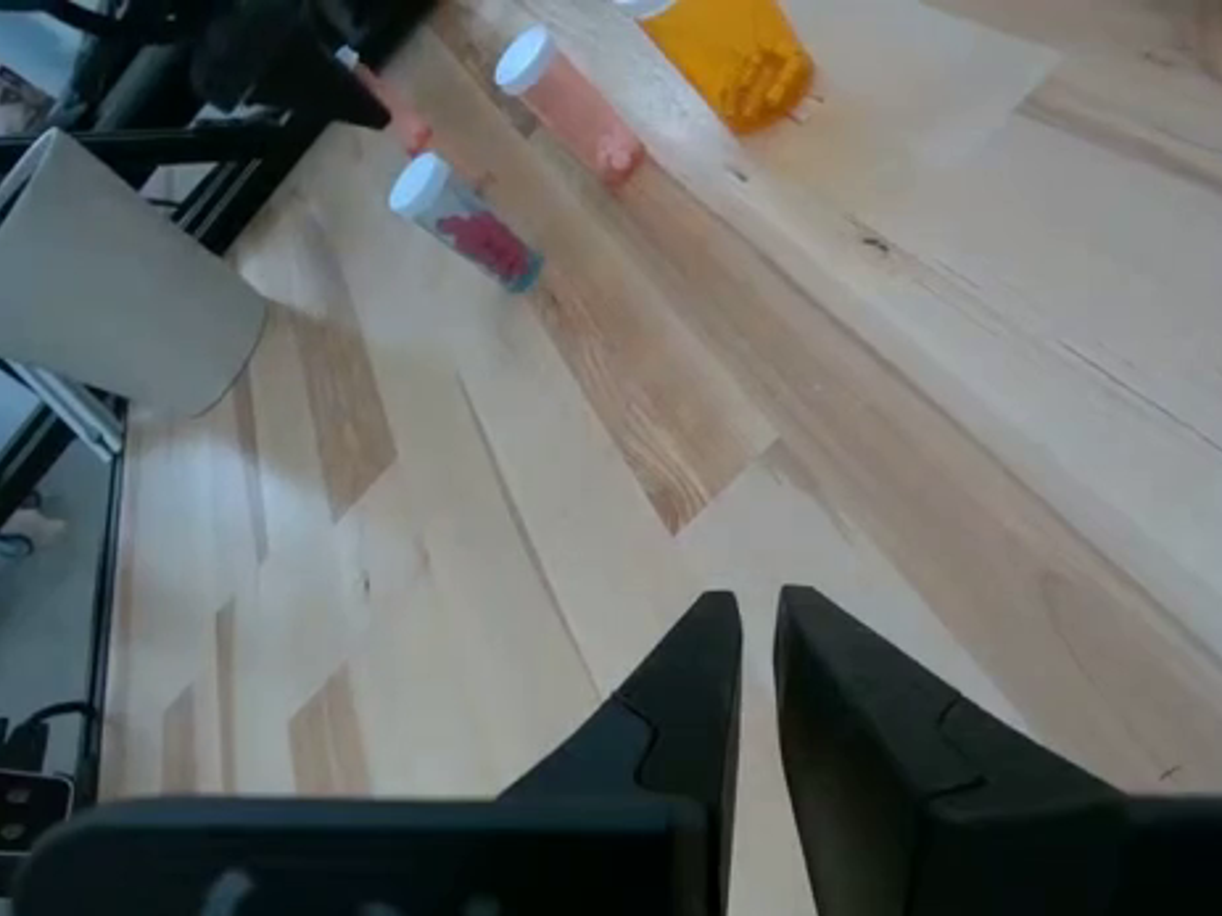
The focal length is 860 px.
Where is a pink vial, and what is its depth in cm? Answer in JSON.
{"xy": [539, 77], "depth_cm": 31.0}
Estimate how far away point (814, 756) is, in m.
0.077
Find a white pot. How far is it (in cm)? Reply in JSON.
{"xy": [93, 294], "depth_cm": 45.3}
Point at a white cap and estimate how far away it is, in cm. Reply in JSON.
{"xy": [420, 183], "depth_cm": 32.0}
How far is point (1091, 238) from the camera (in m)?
0.208
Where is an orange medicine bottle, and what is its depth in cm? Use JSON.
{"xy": [732, 48], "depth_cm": 28.6}
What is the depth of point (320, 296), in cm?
50.0
